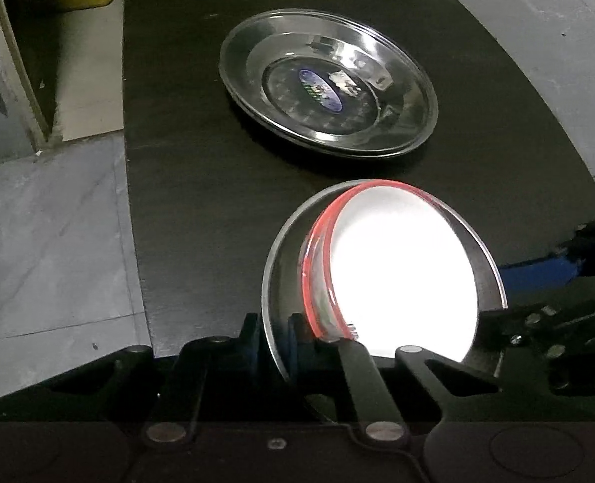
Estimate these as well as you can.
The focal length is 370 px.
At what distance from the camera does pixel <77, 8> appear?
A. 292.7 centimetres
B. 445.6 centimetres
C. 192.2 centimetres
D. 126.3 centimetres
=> D
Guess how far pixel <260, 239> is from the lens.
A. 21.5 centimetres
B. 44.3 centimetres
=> A
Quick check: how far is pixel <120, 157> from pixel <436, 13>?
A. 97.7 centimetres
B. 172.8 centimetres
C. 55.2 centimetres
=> A
